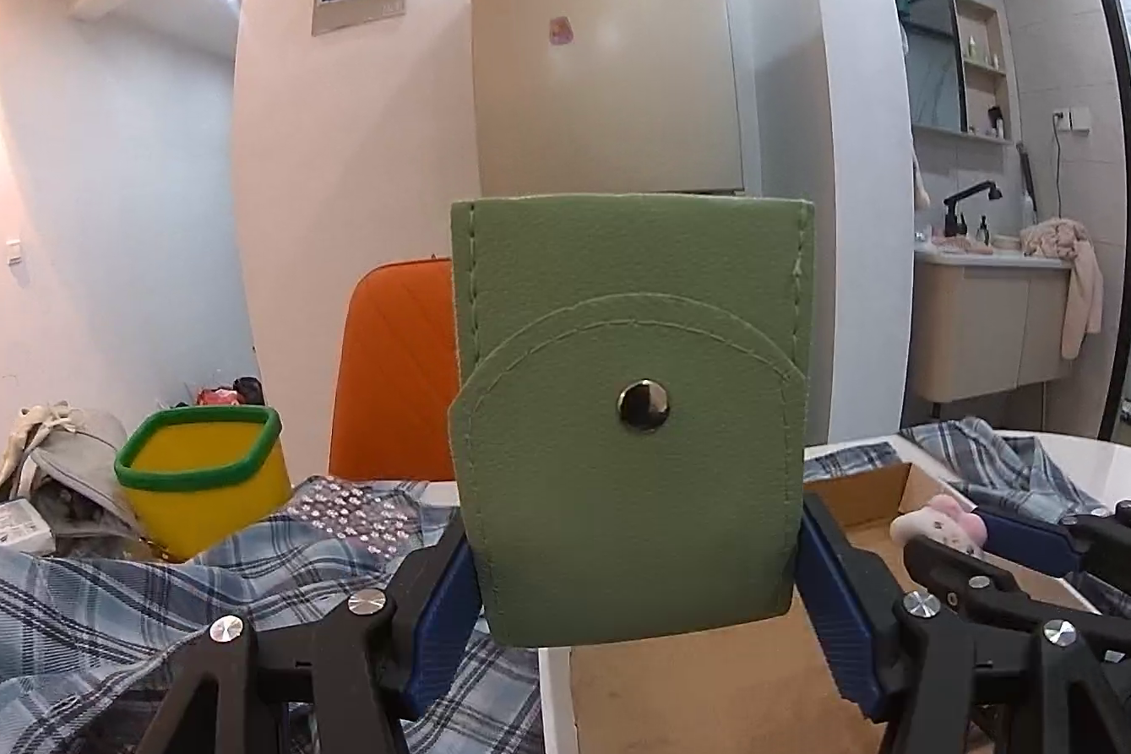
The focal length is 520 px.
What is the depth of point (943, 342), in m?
1.265
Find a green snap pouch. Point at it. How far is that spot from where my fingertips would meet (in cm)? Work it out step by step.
Where the fingertips would meet: at (637, 499), depth ≈ 13.1 cm
Green snap pouch: at (629, 412), depth ≈ 9.5 cm
Forward = object depth - fingertip depth = 9.5 - 13.1 = -3.6 cm
Right of the fingertips ≈ -0.1 cm
Down from the fingertips ≈ -2.6 cm
Total distance = √(forward² + right² + down²) = √((-3.6)² + (-0.1)² + (-2.6)²) = 4.4 cm
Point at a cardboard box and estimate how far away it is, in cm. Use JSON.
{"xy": [676, 736], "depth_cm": 18.1}
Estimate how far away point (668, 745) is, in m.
0.176
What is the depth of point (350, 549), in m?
0.281
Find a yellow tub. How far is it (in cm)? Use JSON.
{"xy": [202, 473], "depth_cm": 24.0}
